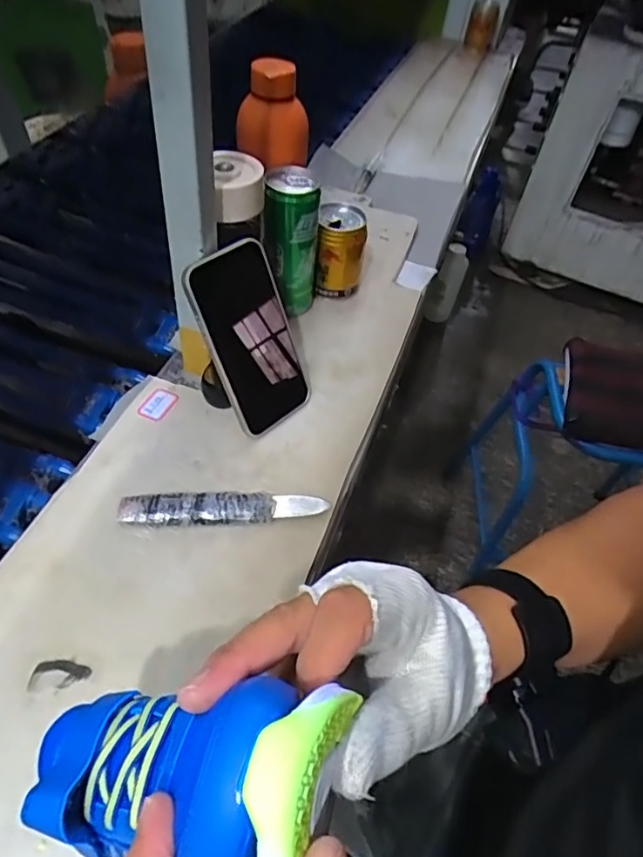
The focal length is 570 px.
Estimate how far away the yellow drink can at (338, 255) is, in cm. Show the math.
Endpoints: (343, 202), (337, 297)
Real size: about 11.0 cm
Size in pixels = sqrt((343 - 337)^2 + (297 - 202)^2) = 95 px
Distance = focal length * real size / size in pixels = 570 * 11.0 / 95 = 66.0 cm
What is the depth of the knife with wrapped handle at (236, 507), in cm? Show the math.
Endpoints: (118, 508), (330, 508)
Real size: about 17.3 cm
Size in pixels = 330 - 118 = 212 px
Distance = focal length * real size / size in pixels = 570 * 17.3 / 212 = 46.5 cm
